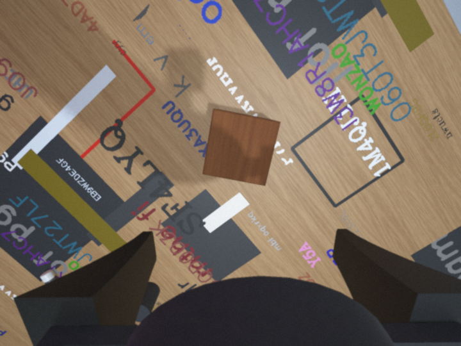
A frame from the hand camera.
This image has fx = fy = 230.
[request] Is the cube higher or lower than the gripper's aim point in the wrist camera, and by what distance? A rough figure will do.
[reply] up 21 millimeters
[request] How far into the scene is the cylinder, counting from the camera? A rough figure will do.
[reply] about 272 millimeters
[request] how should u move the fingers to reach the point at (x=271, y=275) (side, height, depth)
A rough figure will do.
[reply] right 44 millimeters, down 152 millimeters, forward 145 millimeters
